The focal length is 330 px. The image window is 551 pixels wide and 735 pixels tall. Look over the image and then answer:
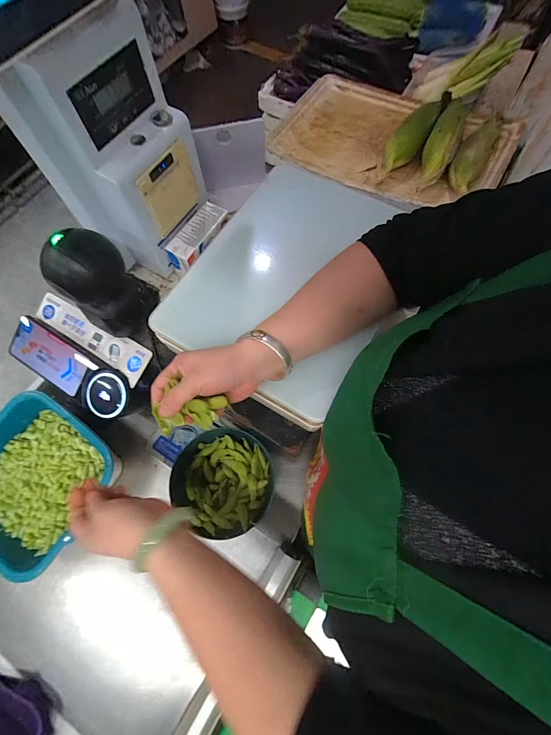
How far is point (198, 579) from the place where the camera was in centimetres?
29.8

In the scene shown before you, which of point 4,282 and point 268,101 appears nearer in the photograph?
point 268,101

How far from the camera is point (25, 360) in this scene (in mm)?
541

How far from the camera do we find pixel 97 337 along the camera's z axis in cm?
53.7

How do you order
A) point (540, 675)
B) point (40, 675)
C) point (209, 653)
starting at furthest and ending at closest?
point (40, 675) → point (209, 653) → point (540, 675)

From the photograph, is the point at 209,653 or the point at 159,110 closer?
the point at 209,653

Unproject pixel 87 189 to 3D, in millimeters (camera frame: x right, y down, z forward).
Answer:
(-235, -222, 408)

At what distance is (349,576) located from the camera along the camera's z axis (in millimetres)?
225

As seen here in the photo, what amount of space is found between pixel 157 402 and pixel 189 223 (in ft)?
0.99

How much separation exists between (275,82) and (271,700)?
5.029ft

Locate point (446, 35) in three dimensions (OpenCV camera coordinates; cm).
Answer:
(60.0, -116.2, 114.3)

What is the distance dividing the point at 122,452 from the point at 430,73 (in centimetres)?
135.2

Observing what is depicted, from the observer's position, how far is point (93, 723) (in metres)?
0.49

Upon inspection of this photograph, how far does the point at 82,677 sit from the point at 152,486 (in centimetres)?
30.1

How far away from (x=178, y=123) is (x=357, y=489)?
47.5cm

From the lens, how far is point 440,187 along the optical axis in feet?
2.26

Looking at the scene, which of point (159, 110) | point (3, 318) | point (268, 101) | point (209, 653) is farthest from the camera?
point (3, 318)

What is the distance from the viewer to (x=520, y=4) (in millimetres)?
1270

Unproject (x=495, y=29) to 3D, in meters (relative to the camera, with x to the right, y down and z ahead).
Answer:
(0.834, -1.281, 1.238)

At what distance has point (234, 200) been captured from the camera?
2.130 feet

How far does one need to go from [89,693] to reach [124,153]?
0.77 meters

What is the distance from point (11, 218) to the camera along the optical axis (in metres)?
2.03

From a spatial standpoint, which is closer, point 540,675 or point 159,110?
point 540,675
